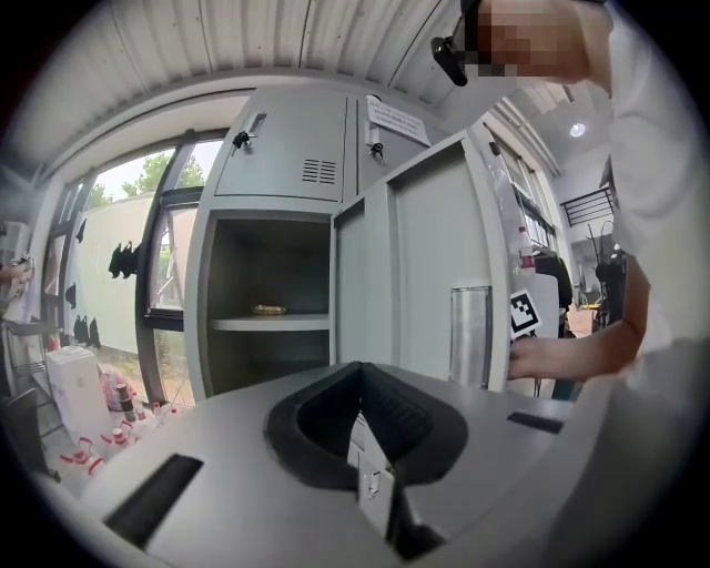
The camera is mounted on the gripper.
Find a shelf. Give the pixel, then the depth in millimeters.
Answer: (272,325), 314 mm
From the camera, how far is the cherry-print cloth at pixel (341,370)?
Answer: I can't find the cherry-print cloth in this picture.
